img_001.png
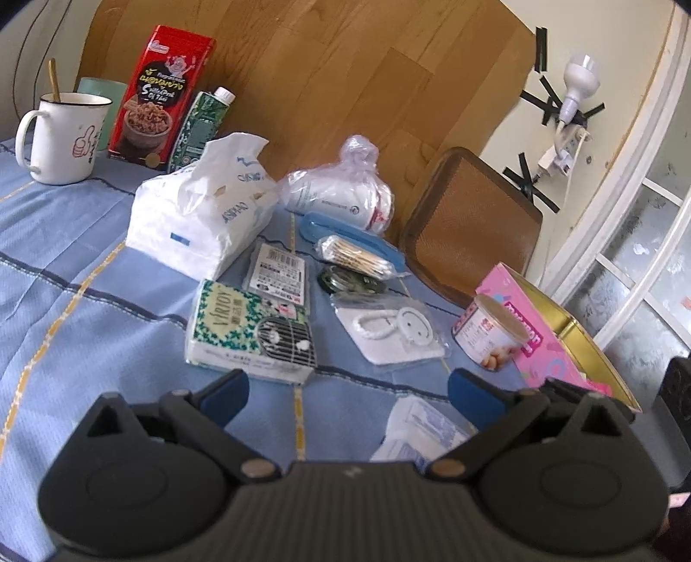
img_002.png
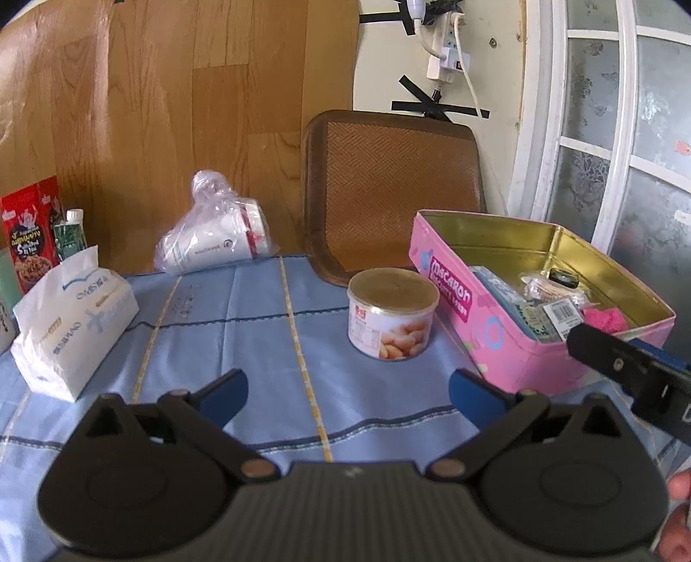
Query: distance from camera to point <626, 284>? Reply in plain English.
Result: Roughly 36.4 centimetres from the viewpoint.
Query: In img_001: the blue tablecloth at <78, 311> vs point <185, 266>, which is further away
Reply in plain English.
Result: Point <185, 266> is deeper.
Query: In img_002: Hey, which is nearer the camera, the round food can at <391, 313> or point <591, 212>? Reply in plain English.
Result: The nearer one is the round food can at <391, 313>.
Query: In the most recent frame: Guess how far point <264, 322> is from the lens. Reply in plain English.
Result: 33.9 centimetres or so.
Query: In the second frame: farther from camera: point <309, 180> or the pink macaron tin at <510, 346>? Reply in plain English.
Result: I'd go with point <309, 180>.
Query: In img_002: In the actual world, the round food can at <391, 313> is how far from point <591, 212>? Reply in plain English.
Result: It's about 57.8 centimetres.
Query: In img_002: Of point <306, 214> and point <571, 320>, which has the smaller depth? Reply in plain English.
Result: Point <571, 320>, I think.
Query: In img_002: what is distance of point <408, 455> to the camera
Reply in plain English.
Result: 20.8 centimetres or so.
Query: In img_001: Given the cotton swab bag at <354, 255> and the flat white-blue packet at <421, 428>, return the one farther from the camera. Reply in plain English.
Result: My answer is the cotton swab bag.
